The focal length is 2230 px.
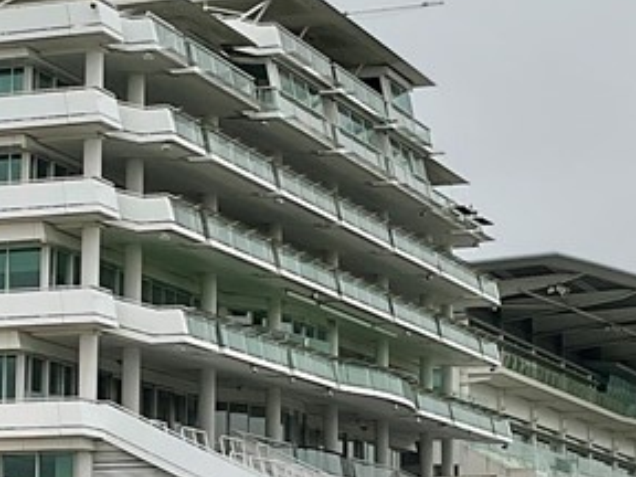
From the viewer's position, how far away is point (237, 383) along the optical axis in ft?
250

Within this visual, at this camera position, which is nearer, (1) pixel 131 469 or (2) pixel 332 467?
(1) pixel 131 469

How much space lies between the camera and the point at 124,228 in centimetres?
6575

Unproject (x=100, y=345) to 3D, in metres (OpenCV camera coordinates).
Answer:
(-6.60, 3.25, 67.40)

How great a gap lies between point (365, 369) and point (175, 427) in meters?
12.1

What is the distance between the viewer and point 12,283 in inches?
2543

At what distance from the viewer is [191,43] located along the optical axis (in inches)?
2719

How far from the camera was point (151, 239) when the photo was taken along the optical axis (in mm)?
67453

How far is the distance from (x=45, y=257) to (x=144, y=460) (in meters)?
6.56

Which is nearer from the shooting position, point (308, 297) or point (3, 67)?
point (3, 67)

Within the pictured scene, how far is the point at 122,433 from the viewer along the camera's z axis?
64.2 m

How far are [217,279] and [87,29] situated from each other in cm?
1343

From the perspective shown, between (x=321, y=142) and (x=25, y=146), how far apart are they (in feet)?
53.6

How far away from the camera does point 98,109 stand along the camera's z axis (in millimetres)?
64366

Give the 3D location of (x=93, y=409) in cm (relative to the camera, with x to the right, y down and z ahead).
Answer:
(-643, 491, 6371)

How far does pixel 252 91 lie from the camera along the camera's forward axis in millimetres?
73734

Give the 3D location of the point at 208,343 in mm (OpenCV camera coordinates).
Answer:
(-3294, 3161, 66990)

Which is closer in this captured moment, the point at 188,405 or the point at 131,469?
the point at 131,469

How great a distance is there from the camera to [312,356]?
245ft

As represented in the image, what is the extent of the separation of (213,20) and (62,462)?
1703 cm

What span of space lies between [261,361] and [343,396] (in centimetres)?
814
